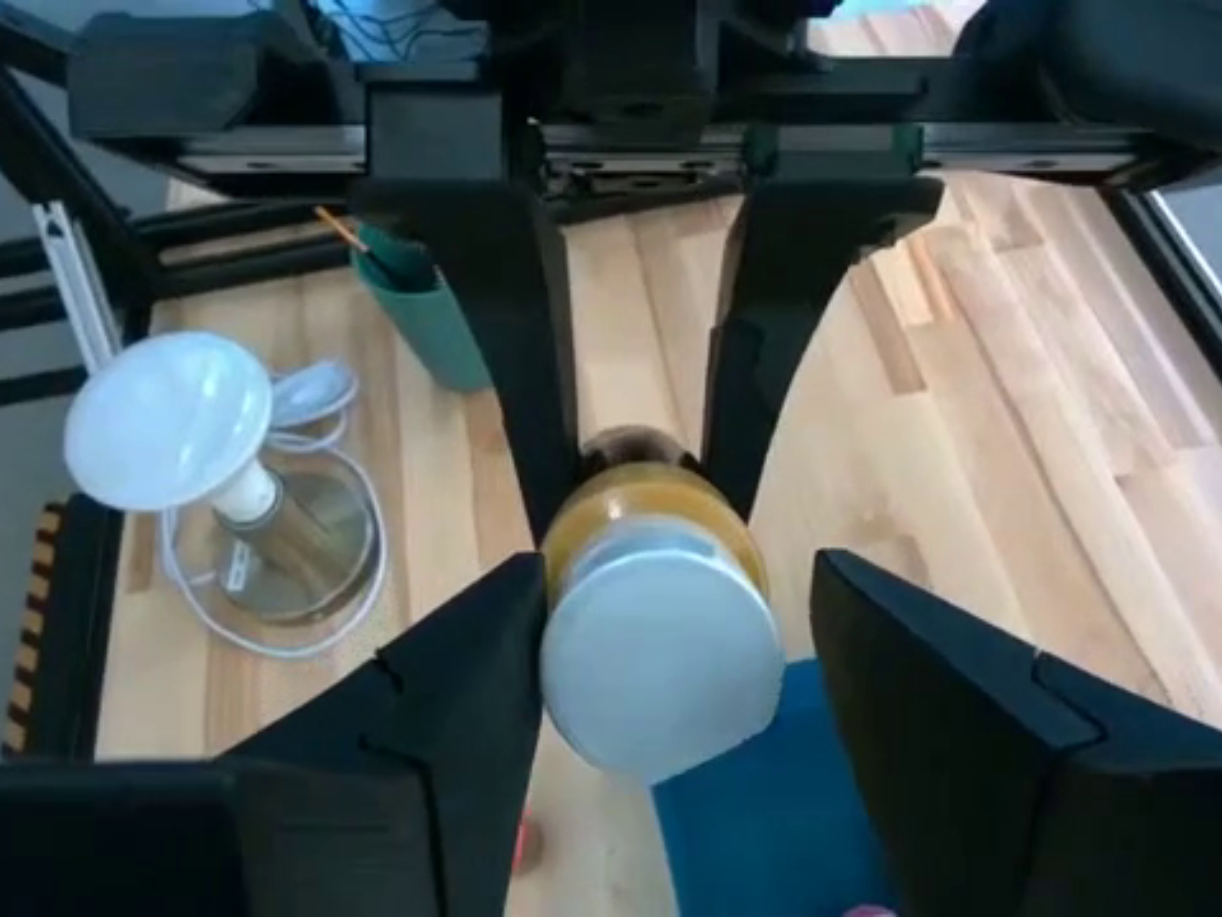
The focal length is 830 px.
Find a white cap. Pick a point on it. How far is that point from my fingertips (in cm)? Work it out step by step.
Where the fingertips would meet: pixel (700, 594), depth ≈ 10.9 cm
White cap: pixel (660, 653), depth ≈ 8.8 cm
Ahead = object depth − fingertip depth = 8.8 − 10.9 = -2.1 cm
Right of the fingertips ≈ -0.6 cm
Down from the fingertips ≈ 0.3 cm
Straight-line distance = √(ahead² + right² + down²) = √((-2.1)² + (-0.6)² + 0.3²) = 2.2 cm
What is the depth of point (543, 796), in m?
0.444
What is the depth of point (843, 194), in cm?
12.6
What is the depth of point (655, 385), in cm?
56.5
